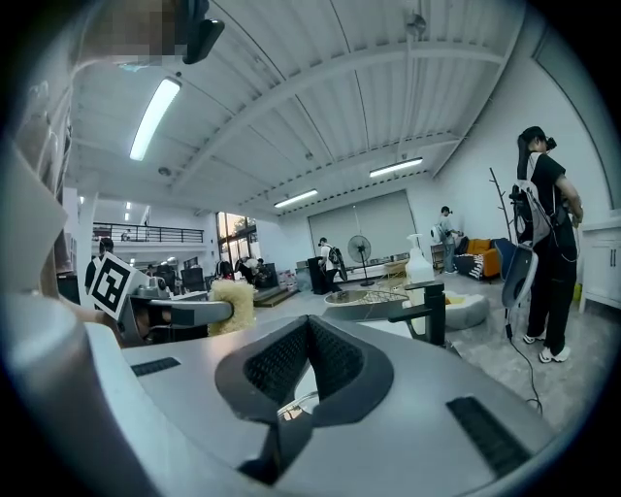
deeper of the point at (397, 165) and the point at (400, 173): point at (400, 173)
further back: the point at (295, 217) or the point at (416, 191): point at (295, 217)
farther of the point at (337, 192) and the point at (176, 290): point at (337, 192)
